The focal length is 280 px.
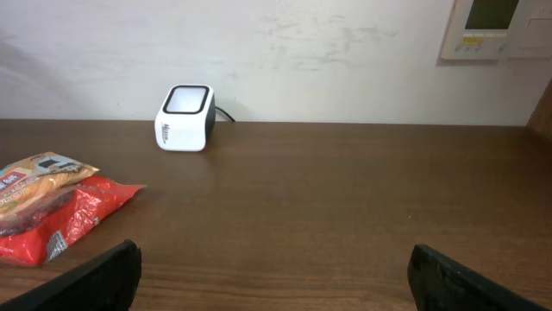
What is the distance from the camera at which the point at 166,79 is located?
59.5 cm

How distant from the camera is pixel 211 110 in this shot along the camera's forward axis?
1.772 feet

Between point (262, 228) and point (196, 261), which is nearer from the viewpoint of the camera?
point (196, 261)

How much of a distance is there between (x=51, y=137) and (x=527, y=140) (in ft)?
3.16

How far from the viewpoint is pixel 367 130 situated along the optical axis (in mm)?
599

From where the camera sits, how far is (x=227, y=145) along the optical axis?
529 mm

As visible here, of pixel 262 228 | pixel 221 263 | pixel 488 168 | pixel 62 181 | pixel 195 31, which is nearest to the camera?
pixel 221 263

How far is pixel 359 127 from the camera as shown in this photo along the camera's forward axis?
0.61 m

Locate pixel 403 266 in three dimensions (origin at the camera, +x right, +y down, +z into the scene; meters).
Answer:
(0.137, 0.118, 0.294)

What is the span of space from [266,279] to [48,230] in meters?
0.23

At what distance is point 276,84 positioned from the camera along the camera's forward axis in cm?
59.6

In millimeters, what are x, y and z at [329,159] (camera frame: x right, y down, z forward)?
(97, 9, 490)

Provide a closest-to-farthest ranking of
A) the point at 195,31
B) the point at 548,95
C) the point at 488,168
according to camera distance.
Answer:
the point at 488,168 → the point at 195,31 → the point at 548,95

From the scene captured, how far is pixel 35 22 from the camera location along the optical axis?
1.787 ft

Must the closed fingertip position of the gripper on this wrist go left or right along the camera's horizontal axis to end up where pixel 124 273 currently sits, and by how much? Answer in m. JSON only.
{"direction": "left", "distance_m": 0.046}

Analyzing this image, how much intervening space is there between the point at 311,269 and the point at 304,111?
0.40 m

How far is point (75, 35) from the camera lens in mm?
555

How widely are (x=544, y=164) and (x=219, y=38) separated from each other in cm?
63.2

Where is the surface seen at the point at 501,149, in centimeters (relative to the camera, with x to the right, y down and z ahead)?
(43.4, -0.9, 52.7)

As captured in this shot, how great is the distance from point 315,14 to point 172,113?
0.33 m

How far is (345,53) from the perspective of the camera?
1.849ft

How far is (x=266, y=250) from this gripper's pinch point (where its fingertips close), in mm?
227

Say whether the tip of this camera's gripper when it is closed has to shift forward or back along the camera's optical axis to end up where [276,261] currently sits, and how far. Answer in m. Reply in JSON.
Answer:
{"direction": "forward", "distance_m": 0.204}

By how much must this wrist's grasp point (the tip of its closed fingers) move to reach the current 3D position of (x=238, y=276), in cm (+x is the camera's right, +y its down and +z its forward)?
(-3.5, 8.8, 18.7)

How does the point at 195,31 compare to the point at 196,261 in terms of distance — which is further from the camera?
the point at 195,31

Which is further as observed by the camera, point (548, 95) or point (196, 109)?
point (548, 95)

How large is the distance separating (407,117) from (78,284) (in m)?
0.67
